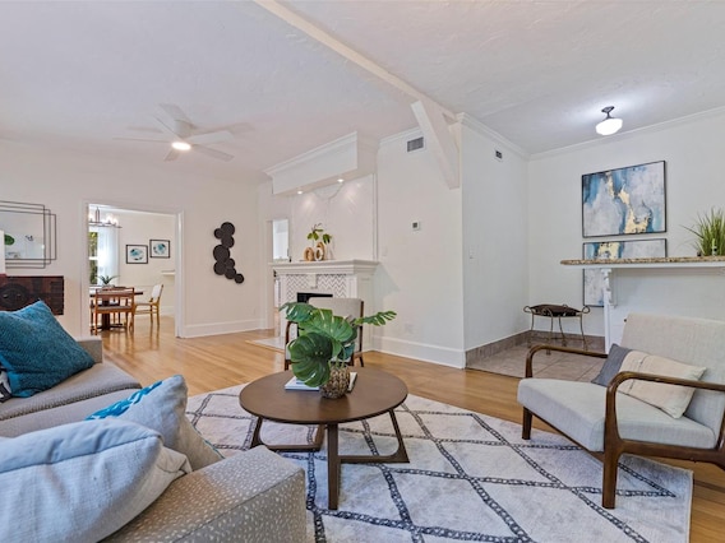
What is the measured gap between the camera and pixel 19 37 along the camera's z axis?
2.52 meters

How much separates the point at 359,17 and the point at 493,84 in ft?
4.96

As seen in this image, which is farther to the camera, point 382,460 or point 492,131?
point 492,131

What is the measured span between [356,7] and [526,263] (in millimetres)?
4231

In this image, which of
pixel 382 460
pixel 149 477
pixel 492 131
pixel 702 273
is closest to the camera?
pixel 149 477

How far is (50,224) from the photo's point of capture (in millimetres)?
4763

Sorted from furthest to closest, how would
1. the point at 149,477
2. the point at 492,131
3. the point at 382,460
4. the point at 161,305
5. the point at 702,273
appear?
the point at 161,305 → the point at 492,131 → the point at 702,273 → the point at 382,460 → the point at 149,477

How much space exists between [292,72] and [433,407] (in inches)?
115

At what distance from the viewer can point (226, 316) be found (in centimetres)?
653

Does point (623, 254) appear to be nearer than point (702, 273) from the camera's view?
No

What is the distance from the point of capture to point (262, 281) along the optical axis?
23.0 feet

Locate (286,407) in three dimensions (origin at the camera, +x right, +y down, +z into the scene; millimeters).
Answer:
(-378, 673, 1811)

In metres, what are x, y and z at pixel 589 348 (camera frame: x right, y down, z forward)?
(2.93, 1.00, 4.80)

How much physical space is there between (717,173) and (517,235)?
208 cm

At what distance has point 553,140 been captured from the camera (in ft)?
15.7

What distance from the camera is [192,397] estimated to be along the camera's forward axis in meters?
3.05

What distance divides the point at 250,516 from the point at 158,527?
0.55 ft

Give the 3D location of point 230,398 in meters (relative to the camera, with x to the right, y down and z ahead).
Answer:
(-1.10, 1.06, 3.04)

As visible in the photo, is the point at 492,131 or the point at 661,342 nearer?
the point at 661,342

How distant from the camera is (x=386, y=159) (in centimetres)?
473

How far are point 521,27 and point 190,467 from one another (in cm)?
306

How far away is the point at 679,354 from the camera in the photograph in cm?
193

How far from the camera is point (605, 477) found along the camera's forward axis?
5.44 feet
